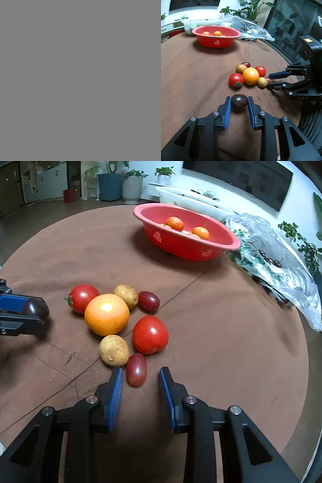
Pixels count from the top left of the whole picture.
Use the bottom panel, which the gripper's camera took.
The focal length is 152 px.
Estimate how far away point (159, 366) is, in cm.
13.5
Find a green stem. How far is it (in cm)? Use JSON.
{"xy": [70, 302], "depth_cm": 13.5}
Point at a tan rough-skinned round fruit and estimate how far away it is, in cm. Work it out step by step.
Pixel: (115, 350)
Edge pixels: (99, 343), (128, 358)
Span in pixels = sqrt((128 - 99)**2 + (358 - 343)**2) = 33 px
Physical span ~ 2.7 cm
Distance = focal length * physical span / span in pixels = 152 * 2.7 / 33 = 12.4 cm
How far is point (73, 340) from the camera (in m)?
0.14
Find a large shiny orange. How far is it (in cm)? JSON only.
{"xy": [106, 313], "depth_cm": 11.9}
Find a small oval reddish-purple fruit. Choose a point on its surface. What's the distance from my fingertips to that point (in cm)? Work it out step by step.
Where the fingertips would meet: at (141, 375), depth ~ 12.9 cm
Small oval reddish-purple fruit: at (137, 369), depth ~ 11.9 cm
Forward = object depth - fingertip depth = 11.9 - 12.9 = -1.0 cm
Right of the fingertips ~ -0.4 cm
Down from the fingertips ~ -0.7 cm
Total distance = sqrt(forward**2 + right**2 + down**2) = sqrt((-1.0)**2 + (-0.4)**2 + (-0.7)**2) = 1.3 cm
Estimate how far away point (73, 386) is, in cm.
11.8
